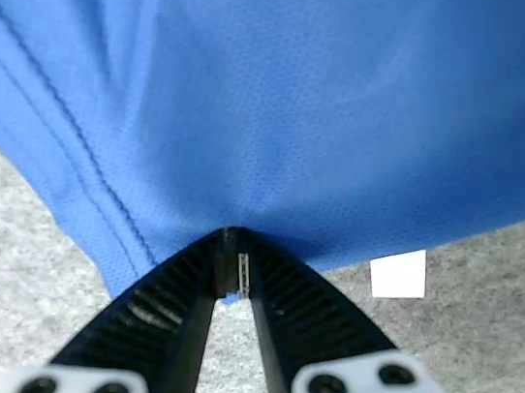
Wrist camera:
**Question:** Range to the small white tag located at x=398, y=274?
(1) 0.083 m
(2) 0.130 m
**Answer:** (2) 0.130 m

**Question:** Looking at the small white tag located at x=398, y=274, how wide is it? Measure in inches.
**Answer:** 0.6 in.

